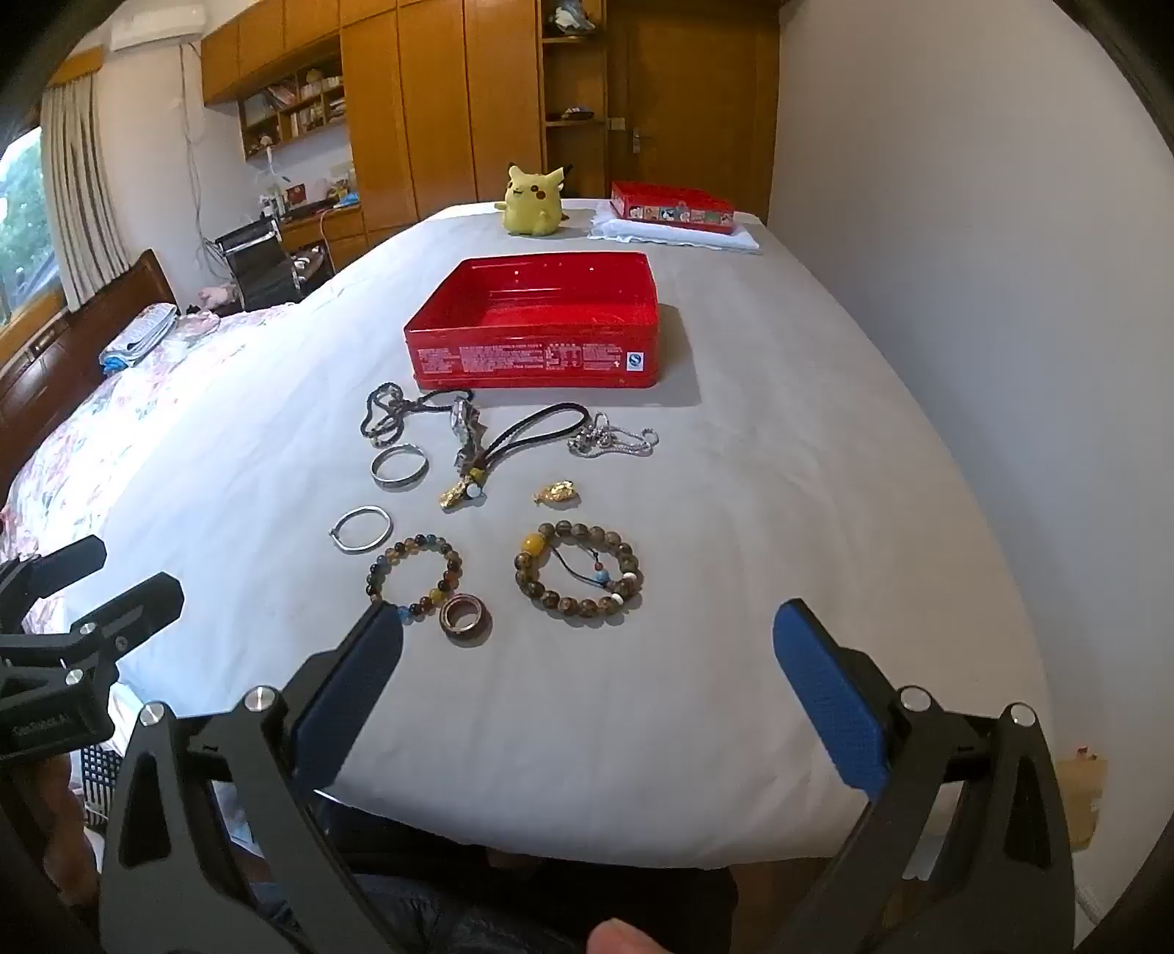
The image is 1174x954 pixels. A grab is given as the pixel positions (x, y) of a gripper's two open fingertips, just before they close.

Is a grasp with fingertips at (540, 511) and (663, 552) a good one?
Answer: No

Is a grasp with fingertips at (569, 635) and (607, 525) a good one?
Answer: Yes

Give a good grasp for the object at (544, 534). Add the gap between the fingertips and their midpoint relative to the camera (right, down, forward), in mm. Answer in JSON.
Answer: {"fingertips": [[553, 630], [599, 523]], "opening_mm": 85, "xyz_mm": [-7, 58, 279]}

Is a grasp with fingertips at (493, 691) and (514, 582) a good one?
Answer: No

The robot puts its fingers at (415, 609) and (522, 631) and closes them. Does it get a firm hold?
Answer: No

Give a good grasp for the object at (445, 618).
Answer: [[429, 658], [497, 582]]

